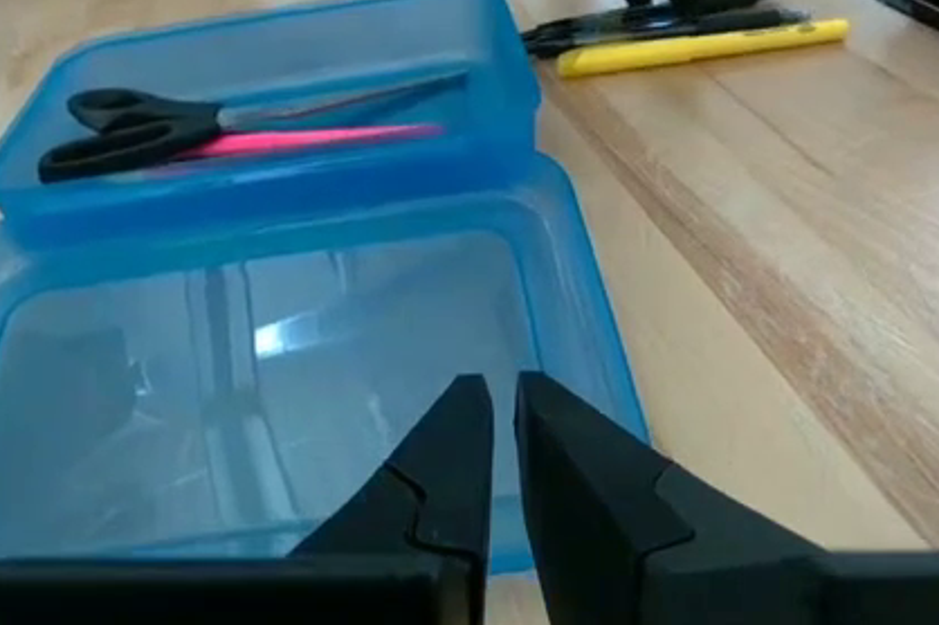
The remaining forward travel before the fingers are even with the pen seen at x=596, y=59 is 0.25 m.
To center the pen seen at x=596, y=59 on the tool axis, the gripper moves 0.07 m right and 0.03 m up.
